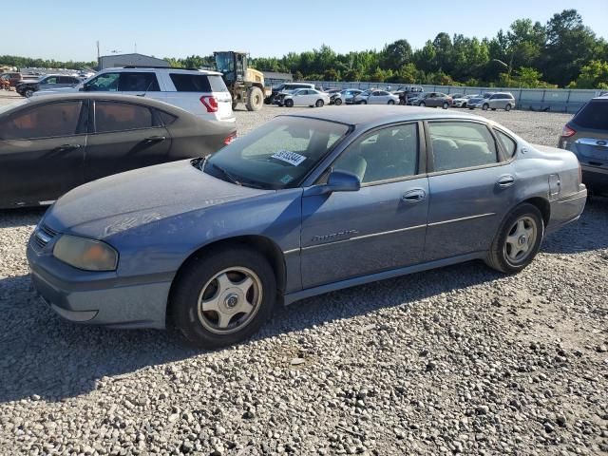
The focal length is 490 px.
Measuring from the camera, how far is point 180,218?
3.01m

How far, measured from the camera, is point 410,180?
3.83 metres

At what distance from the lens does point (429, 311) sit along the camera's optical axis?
3877mm

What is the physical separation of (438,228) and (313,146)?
123cm

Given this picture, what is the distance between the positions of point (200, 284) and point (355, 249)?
1194 mm

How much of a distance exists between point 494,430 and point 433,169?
2.08m

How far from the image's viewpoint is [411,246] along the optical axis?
3.88 meters

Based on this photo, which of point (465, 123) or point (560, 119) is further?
point (560, 119)

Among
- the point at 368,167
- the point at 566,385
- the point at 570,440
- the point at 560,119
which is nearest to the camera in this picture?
the point at 570,440

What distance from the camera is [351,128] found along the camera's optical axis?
12.2 ft

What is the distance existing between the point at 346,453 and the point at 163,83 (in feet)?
35.4

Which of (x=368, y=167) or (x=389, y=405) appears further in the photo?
(x=368, y=167)

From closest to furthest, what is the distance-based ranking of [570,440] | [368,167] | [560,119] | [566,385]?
[570,440], [566,385], [368,167], [560,119]

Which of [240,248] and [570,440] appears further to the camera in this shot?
[240,248]

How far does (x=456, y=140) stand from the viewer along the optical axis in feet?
13.8

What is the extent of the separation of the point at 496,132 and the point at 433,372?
2459 millimetres

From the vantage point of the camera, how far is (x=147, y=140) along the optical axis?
6.12 meters

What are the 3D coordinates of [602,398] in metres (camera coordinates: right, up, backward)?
(1.78, -1.02, -2.89)

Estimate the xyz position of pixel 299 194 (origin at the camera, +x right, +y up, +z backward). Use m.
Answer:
(-0.03, 0.23, -3.35)

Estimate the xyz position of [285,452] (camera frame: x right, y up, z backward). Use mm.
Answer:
(-90, -1091, -2355)

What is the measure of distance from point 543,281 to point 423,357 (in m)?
1.98

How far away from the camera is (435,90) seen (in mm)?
57031

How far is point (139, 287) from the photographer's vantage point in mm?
2893
